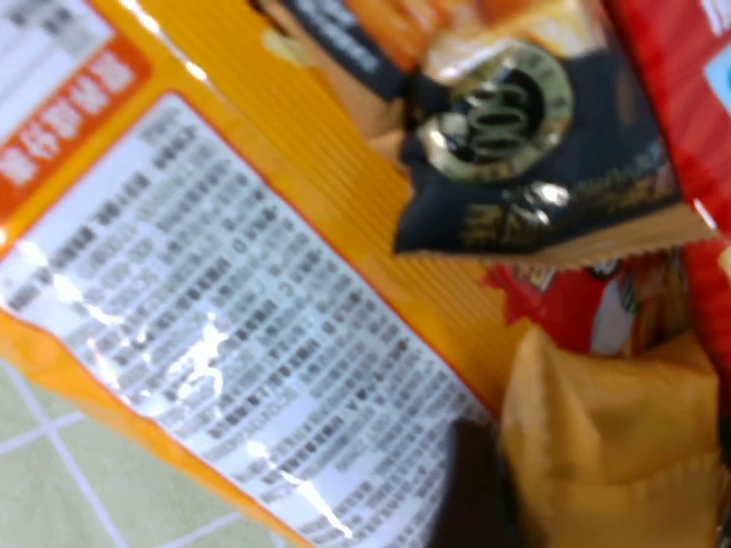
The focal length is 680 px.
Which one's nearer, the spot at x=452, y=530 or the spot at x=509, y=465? the spot at x=452, y=530
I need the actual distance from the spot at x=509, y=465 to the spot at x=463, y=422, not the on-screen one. 0.4 in
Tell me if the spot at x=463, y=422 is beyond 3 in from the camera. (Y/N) Y
